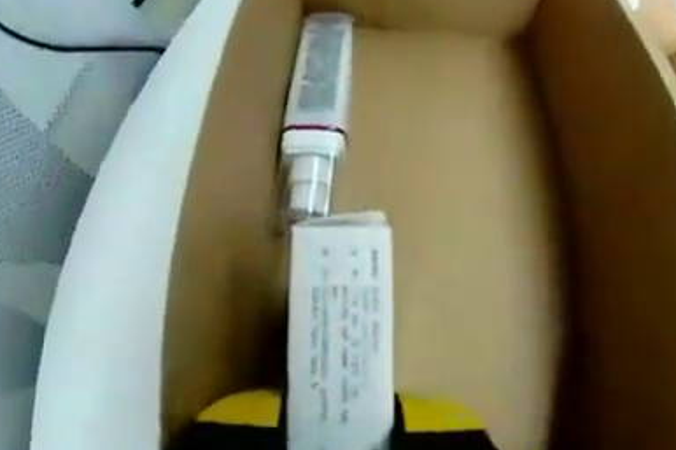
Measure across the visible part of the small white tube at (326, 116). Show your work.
True size ≈ 2.7 cm
Opposite edges: (287, 113), (348, 119)
Apparent size = √((348 - 287)² + (119 - 113)²) = 61 px
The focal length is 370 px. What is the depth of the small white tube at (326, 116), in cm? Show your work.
Depth = focal length · true size / apparent size = 370 · 2.7 / 61 = 16.4 cm
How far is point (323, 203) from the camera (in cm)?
15.0
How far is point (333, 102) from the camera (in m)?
0.159
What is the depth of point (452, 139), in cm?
18.0
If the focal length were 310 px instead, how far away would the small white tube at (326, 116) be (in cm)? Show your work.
Depth = focal length · true size / apparent size = 310 · 2.7 / 61 = 13.7 cm
